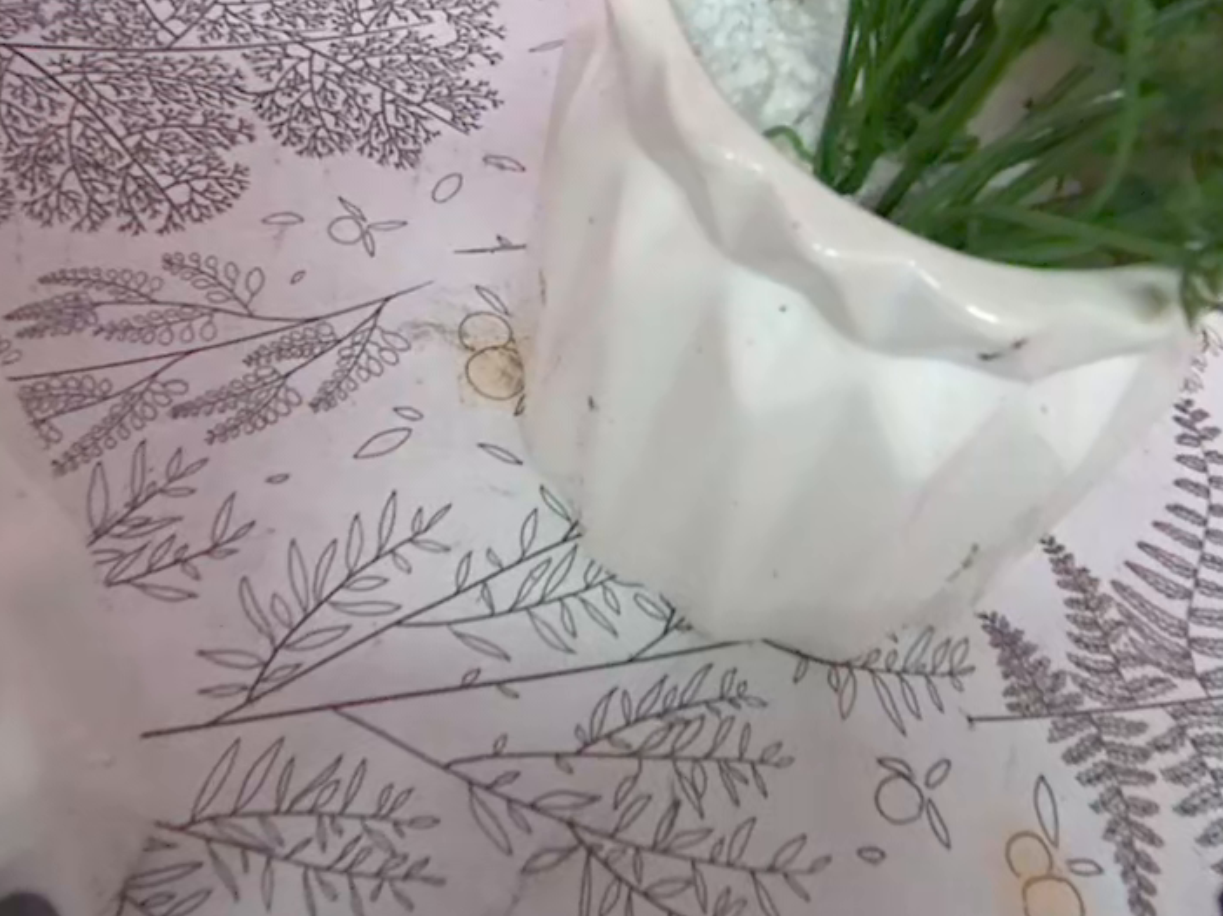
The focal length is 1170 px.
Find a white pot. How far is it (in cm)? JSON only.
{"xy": [817, 411], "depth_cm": 13.1}
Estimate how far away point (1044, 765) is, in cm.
17.7
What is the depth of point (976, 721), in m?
0.18
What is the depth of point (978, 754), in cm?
17.5
